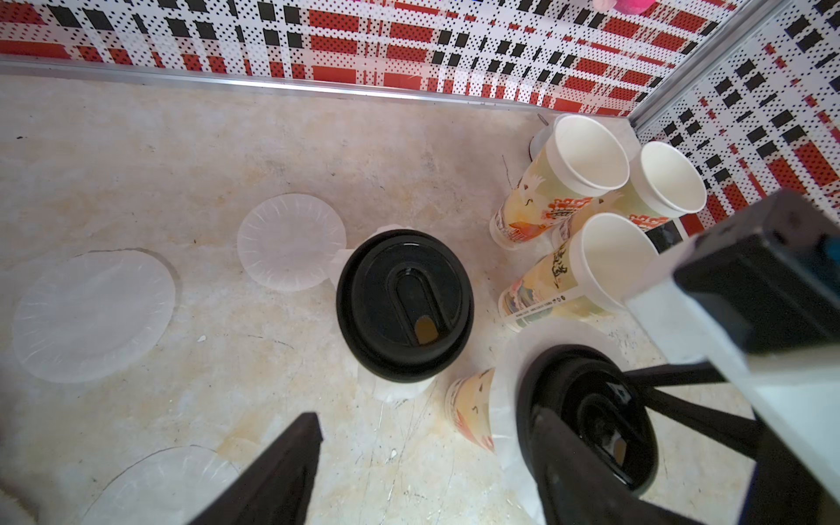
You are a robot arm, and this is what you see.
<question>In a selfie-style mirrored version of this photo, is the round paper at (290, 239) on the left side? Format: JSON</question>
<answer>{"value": "no"}</answer>
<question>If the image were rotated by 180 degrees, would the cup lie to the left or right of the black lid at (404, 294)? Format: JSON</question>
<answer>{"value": "left"}</answer>
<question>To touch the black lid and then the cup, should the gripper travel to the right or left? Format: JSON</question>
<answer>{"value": "right"}</answer>
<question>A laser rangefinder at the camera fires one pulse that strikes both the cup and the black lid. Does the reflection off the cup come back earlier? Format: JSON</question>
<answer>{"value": "no"}</answer>
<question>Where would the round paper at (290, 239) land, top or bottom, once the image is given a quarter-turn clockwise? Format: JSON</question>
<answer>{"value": "top"}</answer>
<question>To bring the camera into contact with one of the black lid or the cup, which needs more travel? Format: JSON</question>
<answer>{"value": "the cup"}</answer>
